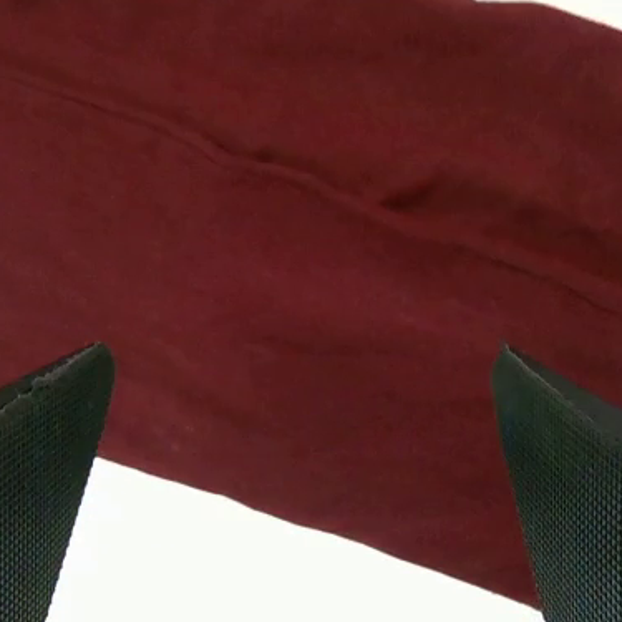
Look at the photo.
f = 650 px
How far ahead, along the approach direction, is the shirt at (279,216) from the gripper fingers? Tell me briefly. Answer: About 7.6 centimetres, forward only.
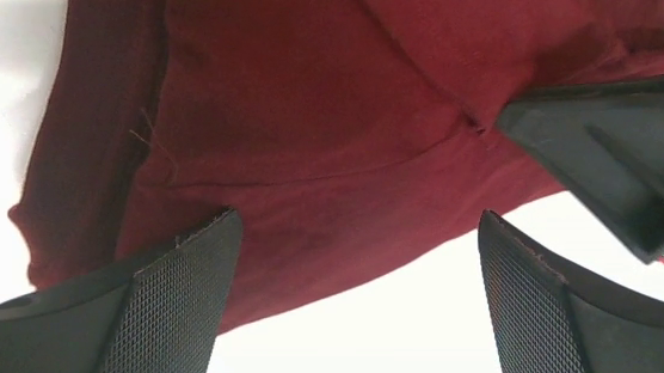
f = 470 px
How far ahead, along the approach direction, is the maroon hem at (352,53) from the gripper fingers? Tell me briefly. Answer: About 4.5 centimetres, forward only.
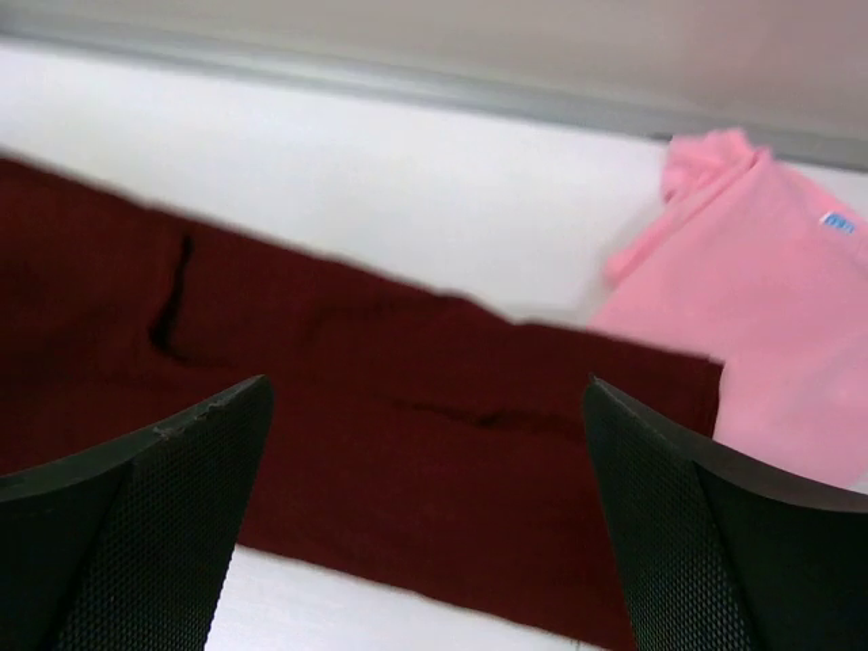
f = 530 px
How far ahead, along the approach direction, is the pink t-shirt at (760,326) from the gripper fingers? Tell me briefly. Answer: About 14.3 centimetres, forward only.
